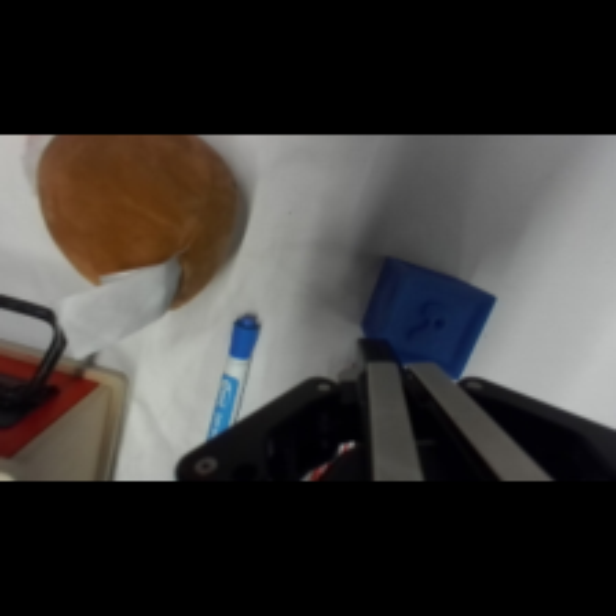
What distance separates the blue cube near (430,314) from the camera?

Close to 17.0 centimetres.

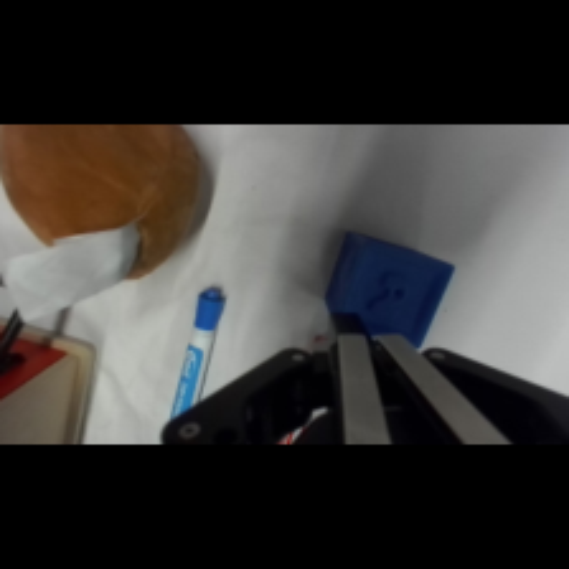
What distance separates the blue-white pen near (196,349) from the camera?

Close to 22.2 centimetres.

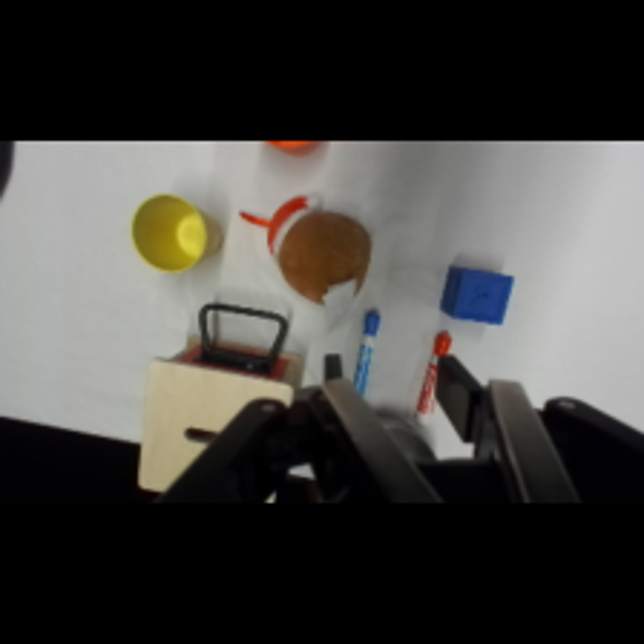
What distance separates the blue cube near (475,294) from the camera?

Close to 37.4 centimetres.

